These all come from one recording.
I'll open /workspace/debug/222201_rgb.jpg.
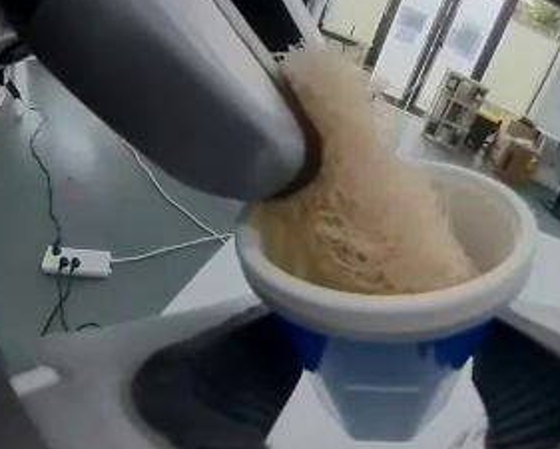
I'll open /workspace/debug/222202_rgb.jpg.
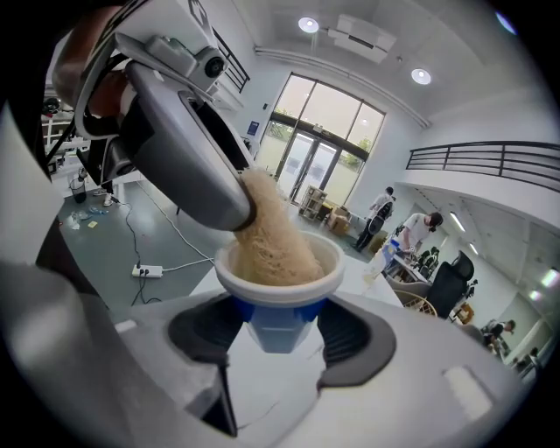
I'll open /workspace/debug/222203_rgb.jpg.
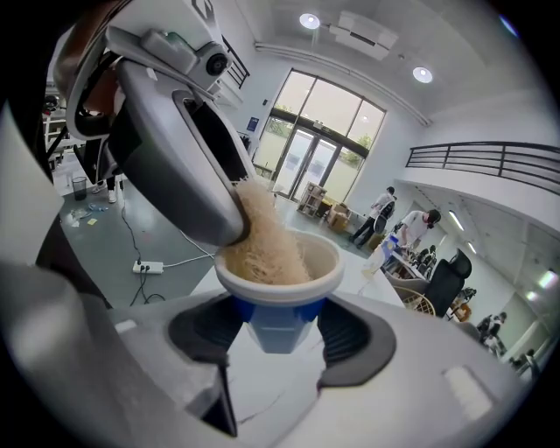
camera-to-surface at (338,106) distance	2.9 m
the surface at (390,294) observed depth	0.5 m
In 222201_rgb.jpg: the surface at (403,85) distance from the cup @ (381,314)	4.4 m
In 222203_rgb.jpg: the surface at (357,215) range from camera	3.6 m
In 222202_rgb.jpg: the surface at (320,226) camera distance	3.7 m
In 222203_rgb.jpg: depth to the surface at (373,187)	3.4 m
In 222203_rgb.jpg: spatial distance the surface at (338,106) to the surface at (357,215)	3.3 m
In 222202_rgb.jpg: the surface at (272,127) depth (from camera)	3.7 m
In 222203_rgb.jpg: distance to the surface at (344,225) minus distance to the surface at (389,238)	3.0 m
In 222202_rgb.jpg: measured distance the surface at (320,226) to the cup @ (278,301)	3.8 m
